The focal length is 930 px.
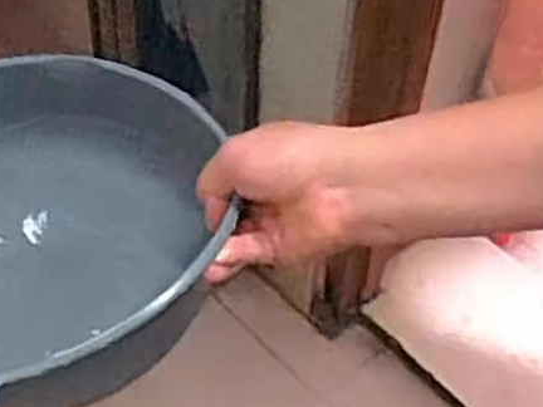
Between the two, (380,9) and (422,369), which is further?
(422,369)

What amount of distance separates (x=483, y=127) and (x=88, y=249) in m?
0.254

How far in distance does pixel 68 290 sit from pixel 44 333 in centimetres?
3.2

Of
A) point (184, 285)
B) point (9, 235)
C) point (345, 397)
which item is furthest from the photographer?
point (345, 397)

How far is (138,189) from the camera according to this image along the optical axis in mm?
596

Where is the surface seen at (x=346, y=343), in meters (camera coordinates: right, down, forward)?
(0.124, 0.234, 1.559)

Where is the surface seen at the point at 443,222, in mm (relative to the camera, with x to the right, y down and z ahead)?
(85, 10, 469)

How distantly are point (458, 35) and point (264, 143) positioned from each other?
94.6 centimetres

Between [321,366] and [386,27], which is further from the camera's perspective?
[321,366]

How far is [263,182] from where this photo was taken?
1.606 ft

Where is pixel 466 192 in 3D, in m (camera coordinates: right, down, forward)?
(0.094, -0.005, 0.456)

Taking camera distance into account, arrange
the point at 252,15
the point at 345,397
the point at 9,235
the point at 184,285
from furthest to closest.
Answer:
the point at 345,397, the point at 252,15, the point at 9,235, the point at 184,285

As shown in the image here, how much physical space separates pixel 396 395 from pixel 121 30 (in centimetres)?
75.9

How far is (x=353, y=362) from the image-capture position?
1550 millimetres

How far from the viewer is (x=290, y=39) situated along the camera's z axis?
1.269 meters

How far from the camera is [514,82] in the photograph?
1388 mm

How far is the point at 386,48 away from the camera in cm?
132.1

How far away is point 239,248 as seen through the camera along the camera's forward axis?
0.500 m

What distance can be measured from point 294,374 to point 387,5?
24.37 inches

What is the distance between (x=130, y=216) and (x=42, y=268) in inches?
2.69

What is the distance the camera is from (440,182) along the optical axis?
0.456 meters

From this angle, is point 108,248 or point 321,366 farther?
point 321,366

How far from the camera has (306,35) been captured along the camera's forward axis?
126.7 centimetres
